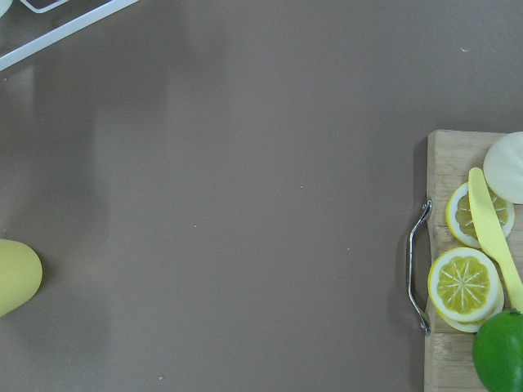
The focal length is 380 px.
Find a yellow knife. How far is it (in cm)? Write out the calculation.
Location: (487, 226)
Edges: (481, 245), (504, 236)
Span in the image = √((504 - 481)² + (245 - 236)²) = 25 px
Actual span ≈ 2.2 cm
Depth = focal length × actual span / span in the image = 380 × 2.2 / 25 = 33.4 cm
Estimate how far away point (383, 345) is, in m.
0.330
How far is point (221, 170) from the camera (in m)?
0.340
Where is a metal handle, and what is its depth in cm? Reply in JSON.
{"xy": [427, 206], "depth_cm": 33.1}
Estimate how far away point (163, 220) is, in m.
0.336
